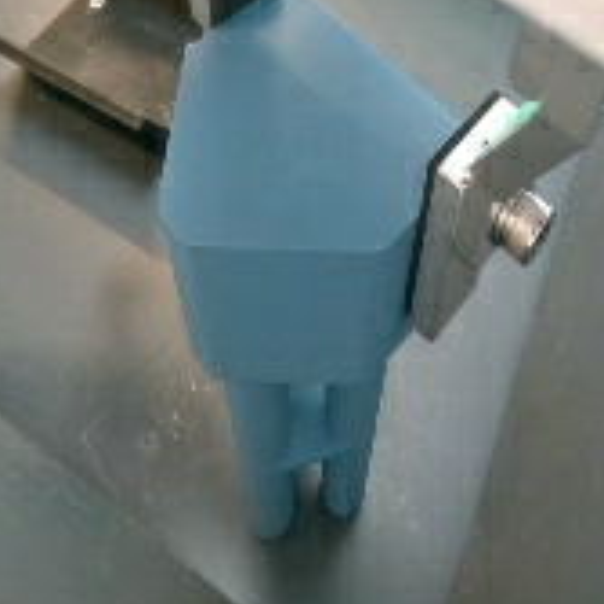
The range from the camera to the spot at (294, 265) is 0.11 m.
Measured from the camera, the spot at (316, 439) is 0.19 m away.
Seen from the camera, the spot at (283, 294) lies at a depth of 0.12 m.
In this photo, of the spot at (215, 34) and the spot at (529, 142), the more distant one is the spot at (215, 34).
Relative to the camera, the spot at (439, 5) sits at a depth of 0.39 m.
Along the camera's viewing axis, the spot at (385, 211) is 0.11 m out.
